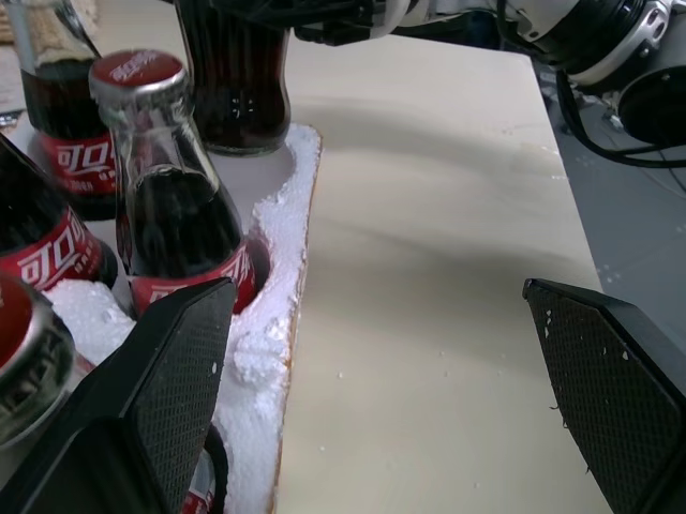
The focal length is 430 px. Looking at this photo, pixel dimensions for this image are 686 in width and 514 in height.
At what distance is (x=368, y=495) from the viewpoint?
0.219m

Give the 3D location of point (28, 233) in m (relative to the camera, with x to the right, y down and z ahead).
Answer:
(-0.122, -0.010, 0.162)

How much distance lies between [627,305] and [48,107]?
24.7 cm

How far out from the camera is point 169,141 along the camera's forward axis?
13.6 cm

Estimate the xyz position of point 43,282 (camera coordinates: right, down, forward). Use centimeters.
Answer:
(-12.4, 1.0, 17.3)

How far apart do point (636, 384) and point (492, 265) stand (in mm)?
278

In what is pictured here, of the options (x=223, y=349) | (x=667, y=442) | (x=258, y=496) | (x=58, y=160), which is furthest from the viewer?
(x=58, y=160)

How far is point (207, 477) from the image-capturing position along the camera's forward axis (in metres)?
0.139

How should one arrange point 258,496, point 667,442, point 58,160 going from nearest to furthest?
point 667,442 < point 258,496 < point 58,160

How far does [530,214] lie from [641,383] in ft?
1.131

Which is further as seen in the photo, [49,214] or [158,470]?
[49,214]

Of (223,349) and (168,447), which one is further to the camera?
(223,349)

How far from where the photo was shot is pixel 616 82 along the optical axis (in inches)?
11.03

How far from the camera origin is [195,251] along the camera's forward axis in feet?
0.520

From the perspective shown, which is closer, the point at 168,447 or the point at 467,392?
the point at 168,447

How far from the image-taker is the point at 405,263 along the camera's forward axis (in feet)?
1.064

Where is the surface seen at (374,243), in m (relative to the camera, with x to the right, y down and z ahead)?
(0.025, -0.012, 0.336)

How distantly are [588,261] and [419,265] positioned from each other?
14.6 cm

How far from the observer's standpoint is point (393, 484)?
0.223 metres

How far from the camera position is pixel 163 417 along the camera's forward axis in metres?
0.064

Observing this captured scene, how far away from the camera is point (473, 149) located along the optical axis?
0.442 meters

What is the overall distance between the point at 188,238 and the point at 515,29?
0.835ft

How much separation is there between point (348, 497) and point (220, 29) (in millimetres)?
236
